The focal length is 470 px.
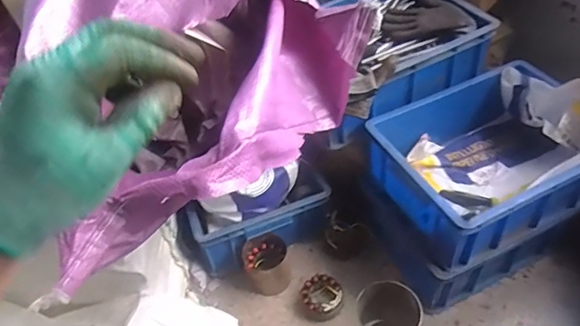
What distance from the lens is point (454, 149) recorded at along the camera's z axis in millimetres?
1003

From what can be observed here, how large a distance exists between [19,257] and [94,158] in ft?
0.289

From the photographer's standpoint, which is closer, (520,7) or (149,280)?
(149,280)

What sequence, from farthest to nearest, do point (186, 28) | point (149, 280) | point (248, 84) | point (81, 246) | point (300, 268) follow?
point (300, 268), point (149, 280), point (186, 28), point (248, 84), point (81, 246)

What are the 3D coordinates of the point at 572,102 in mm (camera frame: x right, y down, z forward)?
(543, -116, 895)

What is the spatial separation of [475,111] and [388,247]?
35.5 cm

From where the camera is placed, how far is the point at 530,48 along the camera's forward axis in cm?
123.1

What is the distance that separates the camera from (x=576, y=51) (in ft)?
3.844

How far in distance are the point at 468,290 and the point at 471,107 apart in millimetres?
385

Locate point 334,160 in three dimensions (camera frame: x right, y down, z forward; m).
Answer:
(0.098, -0.006, 1.030)

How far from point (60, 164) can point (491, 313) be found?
2.948ft

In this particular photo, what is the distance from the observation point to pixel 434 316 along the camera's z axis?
91.9cm

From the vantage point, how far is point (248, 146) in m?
0.411

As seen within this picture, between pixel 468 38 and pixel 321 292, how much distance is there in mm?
580

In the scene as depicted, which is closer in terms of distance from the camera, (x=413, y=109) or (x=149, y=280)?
(x=149, y=280)

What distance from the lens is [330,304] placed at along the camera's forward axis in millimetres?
916

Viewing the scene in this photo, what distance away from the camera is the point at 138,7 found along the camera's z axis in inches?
20.58

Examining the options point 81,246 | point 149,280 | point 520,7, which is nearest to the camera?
point 81,246

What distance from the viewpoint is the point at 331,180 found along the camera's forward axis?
3.377 feet

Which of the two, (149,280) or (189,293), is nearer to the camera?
(149,280)

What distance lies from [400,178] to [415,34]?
318mm

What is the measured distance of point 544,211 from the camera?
843 mm

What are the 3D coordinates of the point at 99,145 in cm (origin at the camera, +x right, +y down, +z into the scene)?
(-10.7, -1.0, 26.2)
